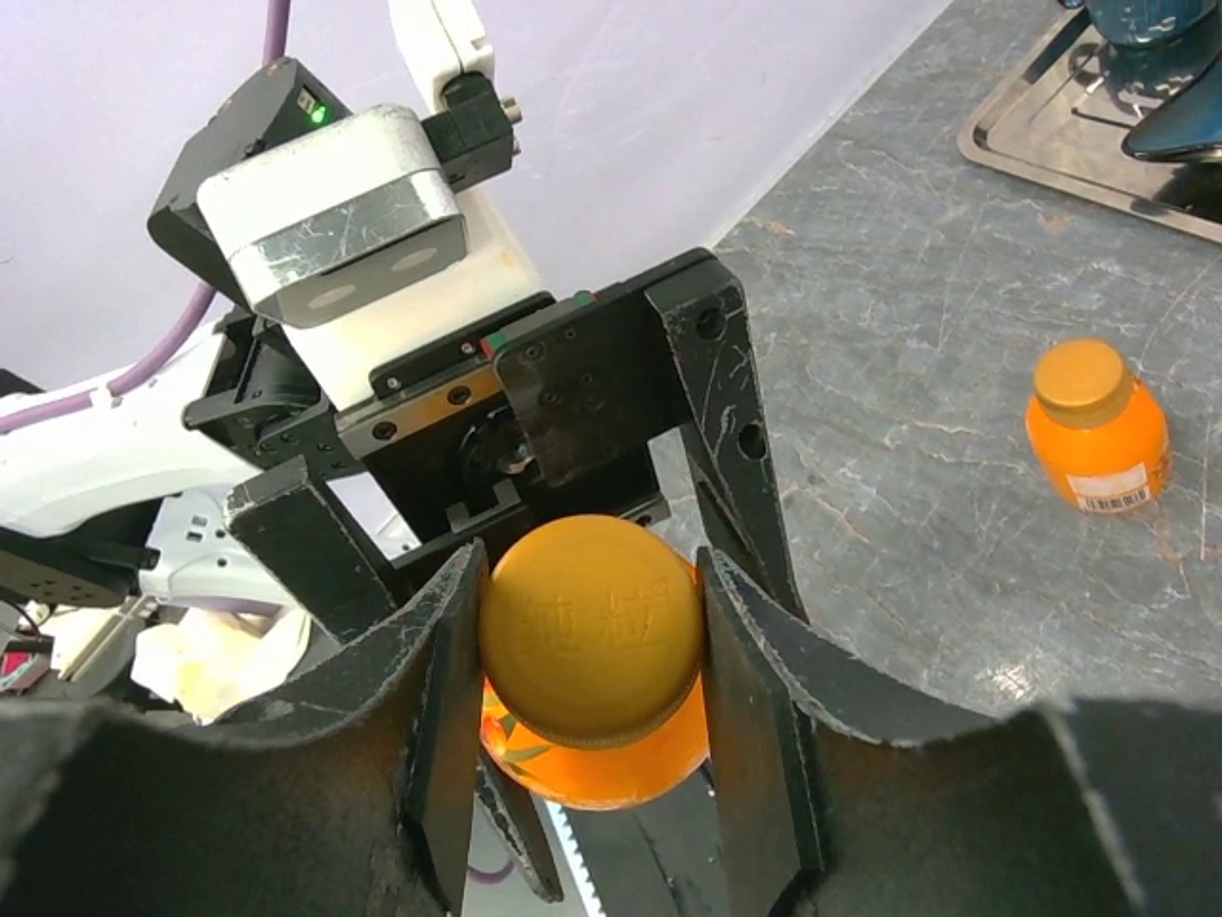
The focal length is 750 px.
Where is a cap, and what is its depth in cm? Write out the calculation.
Pixel: (592, 612)
Edge pixels: (591, 516), (591, 747)
Apparent span = 747 − 516 = 231 px
Real span ≈ 3.9 cm
Depth = focal length × real span ÷ apparent span = 750 × 3.9 ÷ 231 = 12.7 cm
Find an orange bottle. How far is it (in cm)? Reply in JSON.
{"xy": [1096, 425], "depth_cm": 36.9}
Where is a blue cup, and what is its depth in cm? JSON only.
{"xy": [1121, 29], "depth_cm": 54.2}
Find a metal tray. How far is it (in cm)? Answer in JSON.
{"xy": [1051, 128], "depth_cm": 56.6}
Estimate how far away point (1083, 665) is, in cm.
41.0
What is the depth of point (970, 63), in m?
0.646
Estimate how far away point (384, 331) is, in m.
0.177
